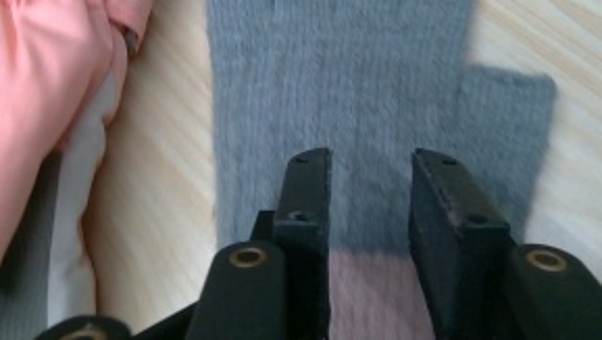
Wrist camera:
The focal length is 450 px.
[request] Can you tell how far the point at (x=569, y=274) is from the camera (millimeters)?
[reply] 63
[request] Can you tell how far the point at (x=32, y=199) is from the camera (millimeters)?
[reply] 125
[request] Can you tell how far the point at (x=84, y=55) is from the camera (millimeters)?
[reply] 131
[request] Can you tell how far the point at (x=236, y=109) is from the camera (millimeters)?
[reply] 146
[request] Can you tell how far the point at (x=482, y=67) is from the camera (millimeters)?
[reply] 144
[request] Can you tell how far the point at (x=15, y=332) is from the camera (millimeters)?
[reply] 120
